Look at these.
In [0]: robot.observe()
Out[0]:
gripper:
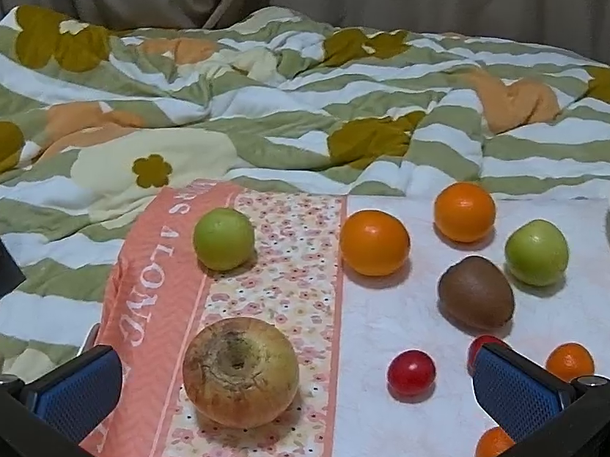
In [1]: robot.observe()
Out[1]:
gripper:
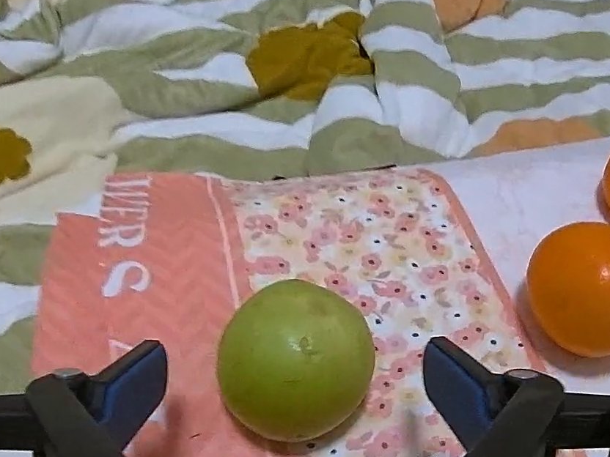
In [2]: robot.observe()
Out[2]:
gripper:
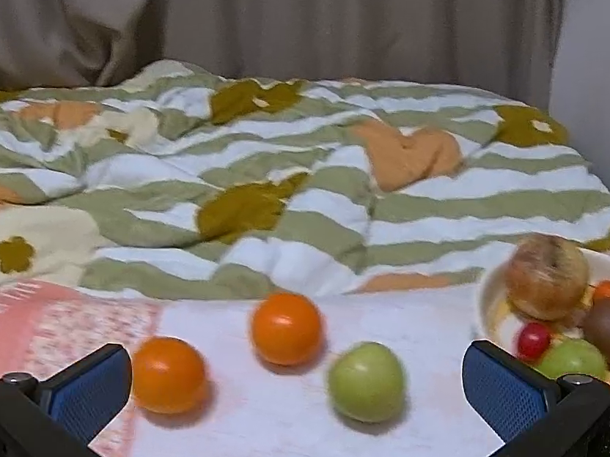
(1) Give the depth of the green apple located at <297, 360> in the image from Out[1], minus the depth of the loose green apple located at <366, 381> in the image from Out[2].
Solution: -0.187 m.
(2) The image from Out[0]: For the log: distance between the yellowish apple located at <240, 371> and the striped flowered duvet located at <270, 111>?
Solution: Around 0.778 m.
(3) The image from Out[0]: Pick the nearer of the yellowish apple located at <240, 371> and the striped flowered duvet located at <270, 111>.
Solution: The yellowish apple.
